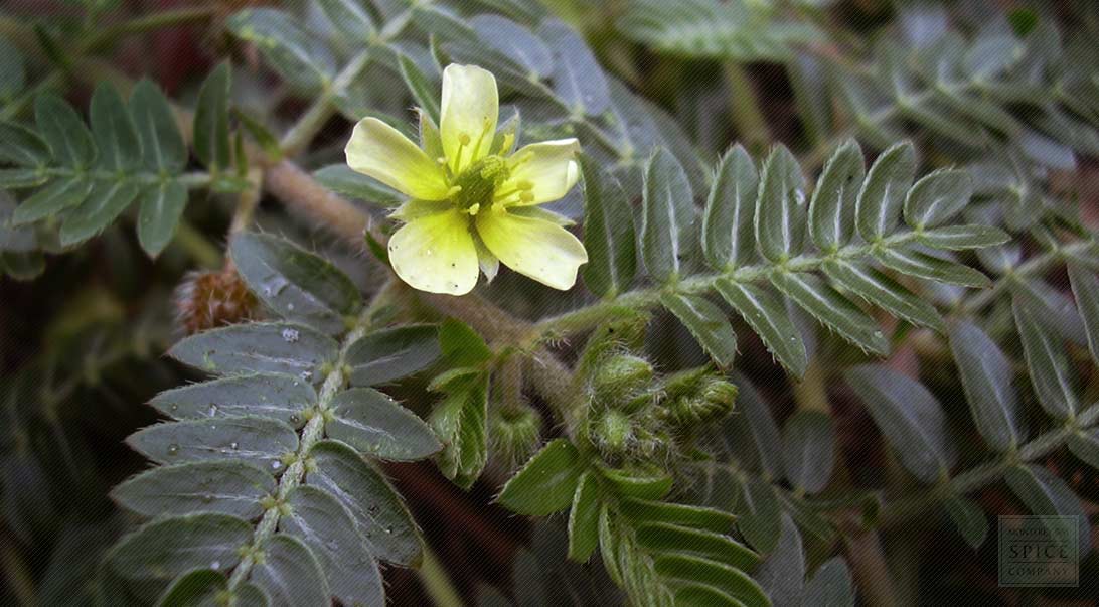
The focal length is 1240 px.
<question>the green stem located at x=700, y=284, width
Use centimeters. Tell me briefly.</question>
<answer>0.1 cm, roughly.</answer>
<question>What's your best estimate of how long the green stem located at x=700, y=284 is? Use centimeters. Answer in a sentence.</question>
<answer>It measures roughly 2.3 cm.</answer>
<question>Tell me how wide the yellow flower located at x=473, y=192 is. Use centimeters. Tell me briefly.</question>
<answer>1.4 cm wide.</answer>
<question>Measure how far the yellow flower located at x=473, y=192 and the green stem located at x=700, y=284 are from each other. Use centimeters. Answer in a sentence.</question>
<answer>I'd say 1.4 cm.</answer>
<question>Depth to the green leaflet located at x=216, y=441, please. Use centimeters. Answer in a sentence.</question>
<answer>I'd estimate 6.3 cm.</answer>
